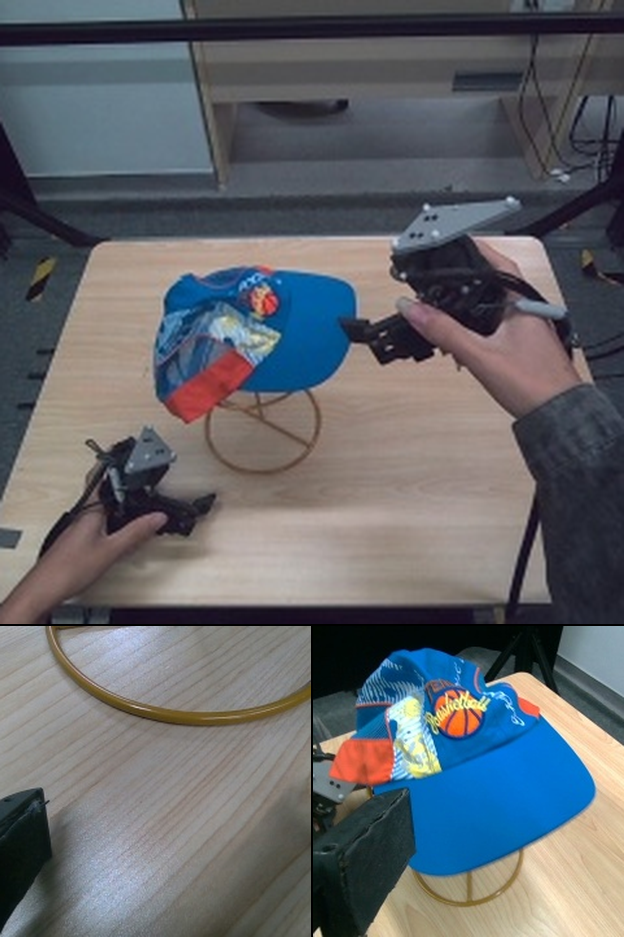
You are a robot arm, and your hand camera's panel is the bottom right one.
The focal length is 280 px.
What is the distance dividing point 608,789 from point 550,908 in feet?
0.75

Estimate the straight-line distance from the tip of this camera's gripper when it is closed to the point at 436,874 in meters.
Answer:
0.08

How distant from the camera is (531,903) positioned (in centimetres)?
35.5

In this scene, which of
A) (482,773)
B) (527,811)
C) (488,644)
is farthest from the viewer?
(488,644)

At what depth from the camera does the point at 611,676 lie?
1.46 meters

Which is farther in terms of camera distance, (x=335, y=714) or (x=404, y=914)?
(x=335, y=714)

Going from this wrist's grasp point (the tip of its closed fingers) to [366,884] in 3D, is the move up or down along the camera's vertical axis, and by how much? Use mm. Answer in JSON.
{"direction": "down", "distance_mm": 18}

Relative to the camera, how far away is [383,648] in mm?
1443

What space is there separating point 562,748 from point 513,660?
1.86m

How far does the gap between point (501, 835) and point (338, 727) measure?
1.52 metres

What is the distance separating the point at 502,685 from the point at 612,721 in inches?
58.26

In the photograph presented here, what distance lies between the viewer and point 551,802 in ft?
0.52

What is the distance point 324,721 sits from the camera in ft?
5.01

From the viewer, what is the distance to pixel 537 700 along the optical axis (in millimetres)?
617

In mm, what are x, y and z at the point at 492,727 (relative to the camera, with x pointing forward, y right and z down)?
(189, 17, -36)

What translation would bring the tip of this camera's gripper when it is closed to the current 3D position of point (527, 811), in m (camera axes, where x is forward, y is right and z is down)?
(0.047, 0.007, 0.011)

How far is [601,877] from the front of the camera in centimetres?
36.6

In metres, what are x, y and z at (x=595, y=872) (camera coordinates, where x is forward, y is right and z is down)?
(0.371, 0.176, 0.128)

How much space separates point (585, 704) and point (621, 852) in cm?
137.9

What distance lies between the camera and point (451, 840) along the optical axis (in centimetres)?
16.3

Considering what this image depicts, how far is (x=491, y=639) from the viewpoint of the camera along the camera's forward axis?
1.70 metres

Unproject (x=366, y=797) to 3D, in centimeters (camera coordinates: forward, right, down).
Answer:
(47.0, -15.6, 2.5)

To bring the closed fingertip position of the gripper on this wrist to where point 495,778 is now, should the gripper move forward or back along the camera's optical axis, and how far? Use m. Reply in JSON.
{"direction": "forward", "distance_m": 0.066}

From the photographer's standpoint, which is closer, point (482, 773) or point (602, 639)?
point (482, 773)

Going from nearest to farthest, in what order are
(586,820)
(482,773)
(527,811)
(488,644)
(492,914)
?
(527,811) < (482,773) < (492,914) < (586,820) < (488,644)

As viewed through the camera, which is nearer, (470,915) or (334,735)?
(470,915)

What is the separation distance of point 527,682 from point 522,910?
20.27 inches
